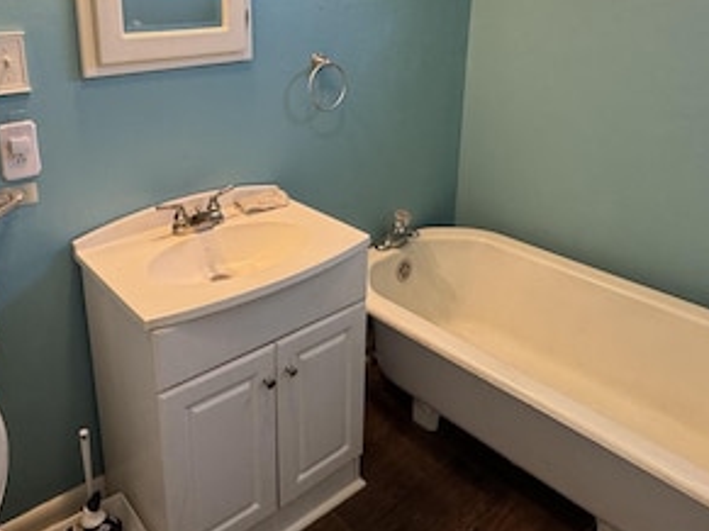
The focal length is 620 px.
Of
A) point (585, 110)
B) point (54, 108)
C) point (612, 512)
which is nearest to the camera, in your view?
point (54, 108)

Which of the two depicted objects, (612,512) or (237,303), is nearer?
(237,303)

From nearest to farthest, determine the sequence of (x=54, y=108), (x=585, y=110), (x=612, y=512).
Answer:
(x=54, y=108), (x=612, y=512), (x=585, y=110)

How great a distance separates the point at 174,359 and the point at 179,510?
1.31ft

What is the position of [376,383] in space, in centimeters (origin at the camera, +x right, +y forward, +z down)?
(6, 245, 41)

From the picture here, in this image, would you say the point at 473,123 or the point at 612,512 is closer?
the point at 612,512

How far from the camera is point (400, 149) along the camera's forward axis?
2310mm

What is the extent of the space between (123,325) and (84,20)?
2.36 ft

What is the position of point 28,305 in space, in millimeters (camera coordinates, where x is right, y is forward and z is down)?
(-818, 1502, 94)

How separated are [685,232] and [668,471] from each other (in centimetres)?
87

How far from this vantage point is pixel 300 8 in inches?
68.7

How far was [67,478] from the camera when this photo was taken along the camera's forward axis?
1773 mm

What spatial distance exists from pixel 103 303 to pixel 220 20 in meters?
0.79

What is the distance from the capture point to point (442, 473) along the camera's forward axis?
2091 mm

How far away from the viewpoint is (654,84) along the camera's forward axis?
6.47ft

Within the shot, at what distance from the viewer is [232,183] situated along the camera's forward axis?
5.95ft

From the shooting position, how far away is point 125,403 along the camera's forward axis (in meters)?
1.56

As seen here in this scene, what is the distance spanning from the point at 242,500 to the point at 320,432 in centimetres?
27

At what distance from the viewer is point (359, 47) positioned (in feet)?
6.46

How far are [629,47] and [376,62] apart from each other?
789 mm

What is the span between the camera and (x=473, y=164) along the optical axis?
2541 mm

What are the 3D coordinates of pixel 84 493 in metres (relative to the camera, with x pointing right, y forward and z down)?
(-0.77, 1.82, 0.62)

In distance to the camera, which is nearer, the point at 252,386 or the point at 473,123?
the point at 252,386
